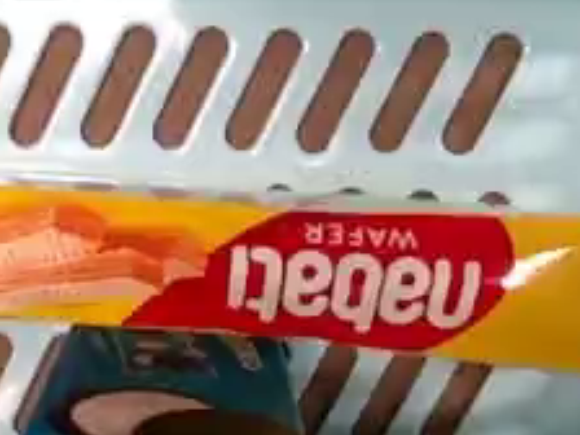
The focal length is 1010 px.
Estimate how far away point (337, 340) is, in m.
0.22
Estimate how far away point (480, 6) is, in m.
0.29
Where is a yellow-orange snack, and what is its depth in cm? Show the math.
Pixel: (488, 288)
Opposite edges: (161, 328), (169, 201)
Size in pixels = √((169 - 161)² + (328 - 201)²) = 127 px
True size ≈ 2.7 cm
Depth = focal length · true size / size in pixels = 1010 · 2.7 / 127 = 21.5 cm
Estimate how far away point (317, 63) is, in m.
0.30
